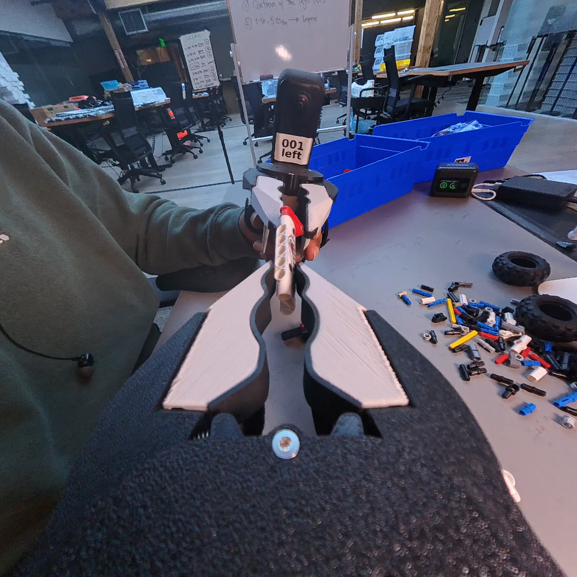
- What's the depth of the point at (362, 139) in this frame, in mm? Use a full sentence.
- In this image, the depth of the point at (362, 139) is roughly 627 millimeters.
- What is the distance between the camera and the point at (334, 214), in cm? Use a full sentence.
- The distance from the camera to the point at (334, 214) is 46.5 centimeters.
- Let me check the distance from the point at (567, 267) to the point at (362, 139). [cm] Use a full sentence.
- Going straight from the point at (567, 267) to the point at (362, 139) covers 50.3 centimeters.
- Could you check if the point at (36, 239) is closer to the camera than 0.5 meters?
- Yep
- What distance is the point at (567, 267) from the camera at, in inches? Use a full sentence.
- The z-distance from the camera to the point at (567, 267) is 12.9 inches.
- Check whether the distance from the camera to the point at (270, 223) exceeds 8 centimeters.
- Yep
